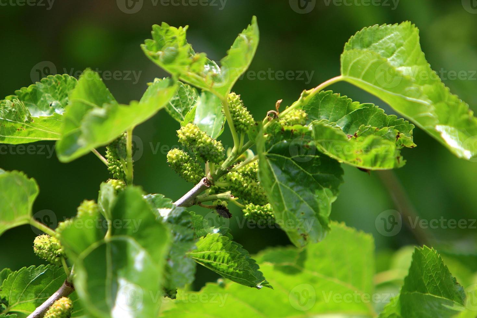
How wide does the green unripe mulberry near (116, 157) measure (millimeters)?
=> Approx. 9 mm.
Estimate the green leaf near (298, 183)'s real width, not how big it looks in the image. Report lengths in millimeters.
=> Approx. 36 mm.
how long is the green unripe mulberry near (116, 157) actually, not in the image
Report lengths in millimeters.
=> Approx. 21 mm.
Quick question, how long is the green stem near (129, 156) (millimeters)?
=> Approx. 27 mm.
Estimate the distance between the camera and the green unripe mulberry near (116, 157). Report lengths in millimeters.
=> Approx. 317 mm.
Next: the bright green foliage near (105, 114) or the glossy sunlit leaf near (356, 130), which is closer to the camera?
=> The bright green foliage.
